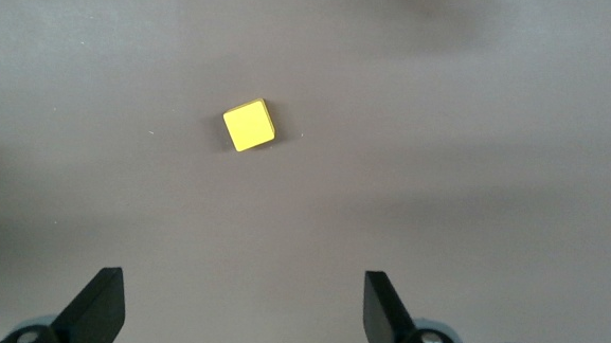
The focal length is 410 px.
Suppose you drive the end effector forward by 67 cm. Would you still come up short of the small bright yellow cube?
no

In the robot's wrist image, does the tool tip move up or down to aim at the small bright yellow cube?
up

